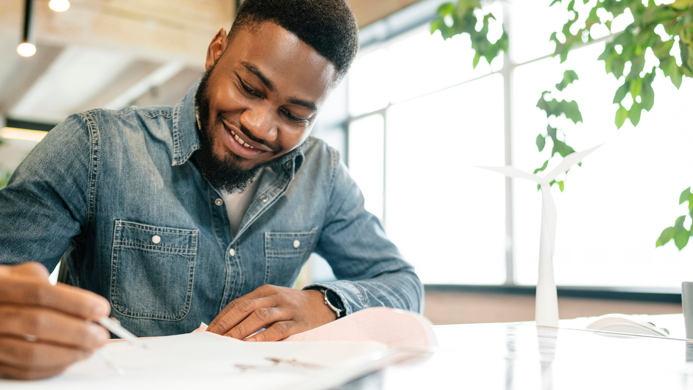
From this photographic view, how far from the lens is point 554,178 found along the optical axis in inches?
46.1

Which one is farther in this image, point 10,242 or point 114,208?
point 114,208

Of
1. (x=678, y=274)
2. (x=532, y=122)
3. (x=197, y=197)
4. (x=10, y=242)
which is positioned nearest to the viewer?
(x=10, y=242)

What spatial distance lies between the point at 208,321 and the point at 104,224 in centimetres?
29

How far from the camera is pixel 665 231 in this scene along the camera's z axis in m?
1.37

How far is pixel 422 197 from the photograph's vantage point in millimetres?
4716

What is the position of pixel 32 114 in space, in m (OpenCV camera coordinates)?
(-4.24, -1.09, 7.80)

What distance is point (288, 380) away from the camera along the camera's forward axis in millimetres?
469

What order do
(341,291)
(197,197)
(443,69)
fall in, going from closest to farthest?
1. (341,291)
2. (197,197)
3. (443,69)

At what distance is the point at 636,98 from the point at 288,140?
74 centimetres

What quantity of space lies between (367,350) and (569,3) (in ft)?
3.80

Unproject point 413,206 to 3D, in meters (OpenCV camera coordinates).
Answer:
(0.52, 0.09, 4.80)

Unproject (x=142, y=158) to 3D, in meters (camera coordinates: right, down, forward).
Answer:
(-0.40, -0.07, 1.16)

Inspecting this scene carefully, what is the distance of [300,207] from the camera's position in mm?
1349

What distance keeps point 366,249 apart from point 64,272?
677 mm

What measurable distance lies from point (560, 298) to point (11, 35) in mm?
4340

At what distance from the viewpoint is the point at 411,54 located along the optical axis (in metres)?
4.85

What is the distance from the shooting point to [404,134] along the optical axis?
4.89 m

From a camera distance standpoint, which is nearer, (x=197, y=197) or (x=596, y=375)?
(x=596, y=375)

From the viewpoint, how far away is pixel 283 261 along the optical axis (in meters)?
1.32

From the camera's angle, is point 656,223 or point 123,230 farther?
point 656,223

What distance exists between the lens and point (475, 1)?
1.49m

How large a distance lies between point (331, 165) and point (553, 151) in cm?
51
